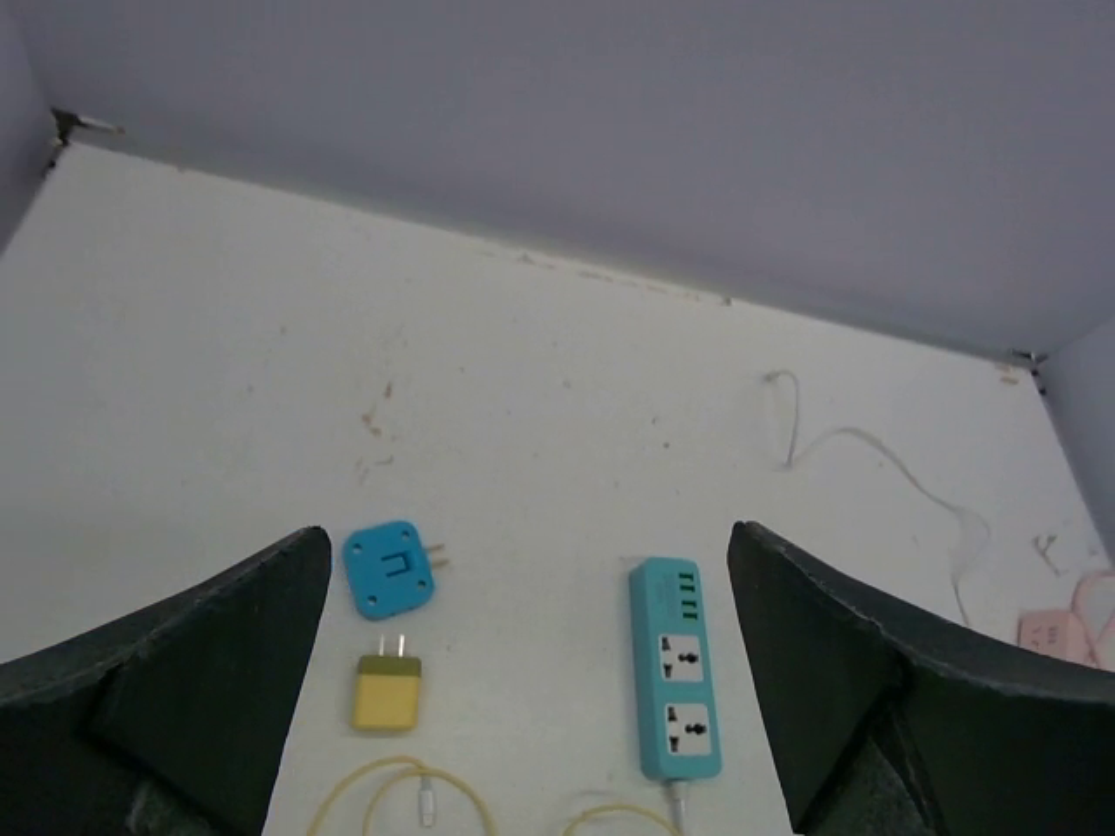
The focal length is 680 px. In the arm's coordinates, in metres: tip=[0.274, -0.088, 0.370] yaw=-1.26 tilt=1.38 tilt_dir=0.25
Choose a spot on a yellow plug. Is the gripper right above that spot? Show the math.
Yellow plug: at (389, 680)
Spot straight below the gripper: (395, 724)
Error right in the picture ≈ -0.007 m
Error up in the picture ≈ 0.026 m
Picture right, in the arm's axes = (cos(yaw), sin(yaw)) = (cos(-1.26), sin(-1.26)) = (0.306, -0.952)
Picture up, in the arm's axes = (-sin(yaw), cos(yaw)) = (0.952, 0.306)
Move = error right * picture right + error up * picture up = -0.007 * (0.306, -0.952) + 0.026 * (0.952, 0.306) = (0.023, 0.015) m
Goal = tip + move = (0.274, -0.088) + (0.023, 0.015) = (0.297, -0.073) m
Distance to move = sqrt(0.023^2 + 0.015^2) = 0.027 m
Lined up (within 0.02 m)? 0.027 >= 0.02, so no
